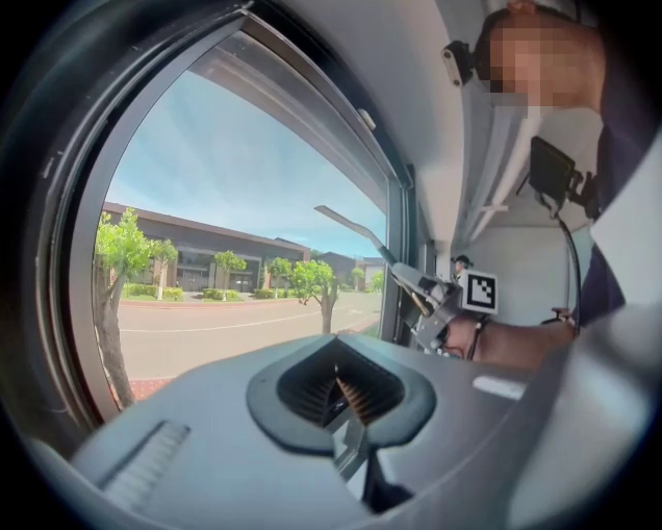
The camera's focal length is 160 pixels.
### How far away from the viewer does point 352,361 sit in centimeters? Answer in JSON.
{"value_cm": 8.6}

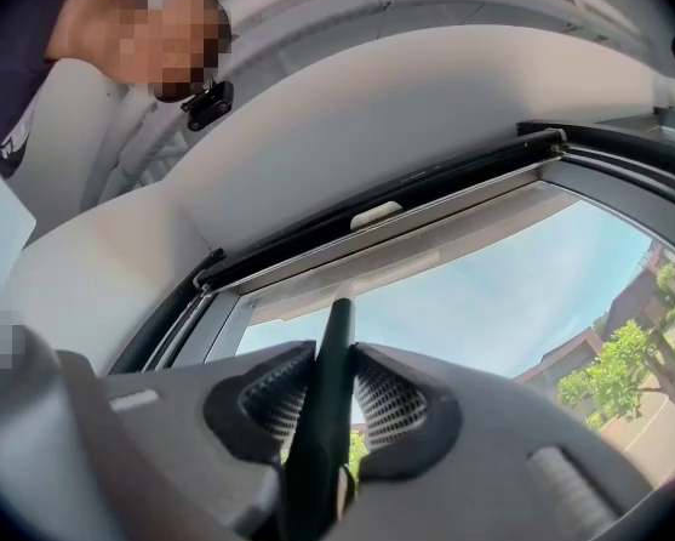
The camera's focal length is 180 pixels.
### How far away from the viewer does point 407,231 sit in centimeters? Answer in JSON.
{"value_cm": 32.0}

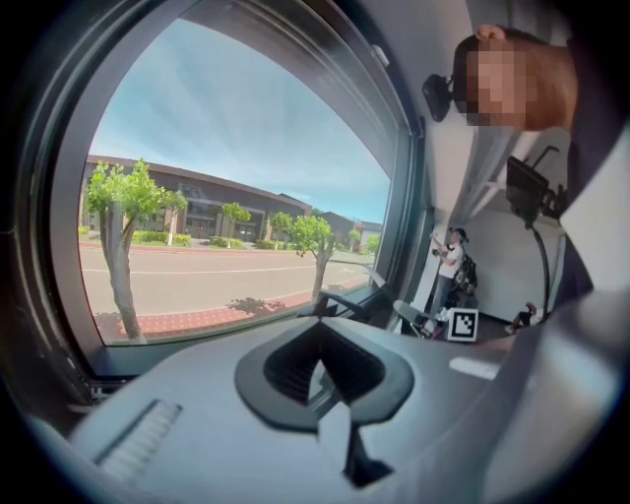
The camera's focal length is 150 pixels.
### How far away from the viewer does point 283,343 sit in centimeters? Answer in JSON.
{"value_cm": 7.3}

